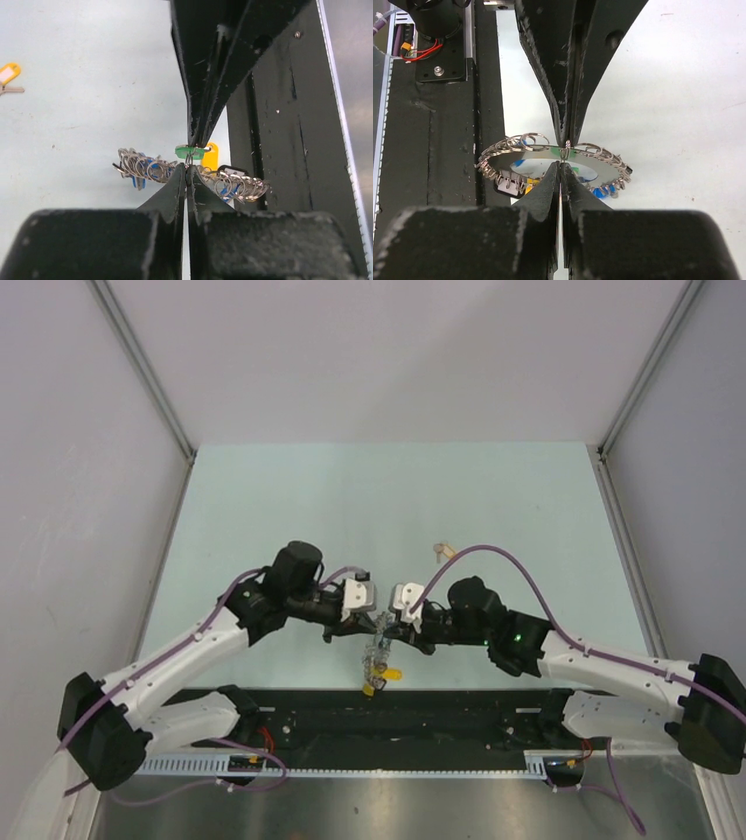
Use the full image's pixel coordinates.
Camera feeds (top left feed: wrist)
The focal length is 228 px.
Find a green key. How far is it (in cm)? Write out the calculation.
Pixel: (189, 152)
Endpoints: (175, 151), (204, 153)
Apparent size = √((204 − 175)² + (153 − 151)²) = 29 px
Actual size ≈ 2.0 cm
Depth = focal length × actual size ÷ apparent size = 228 × 2.0 ÷ 29 = 15.7 cm
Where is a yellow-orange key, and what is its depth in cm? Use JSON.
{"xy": [8, 73], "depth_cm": 34.2}
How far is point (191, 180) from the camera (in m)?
0.113
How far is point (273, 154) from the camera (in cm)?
31.7
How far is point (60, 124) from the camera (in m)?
0.328
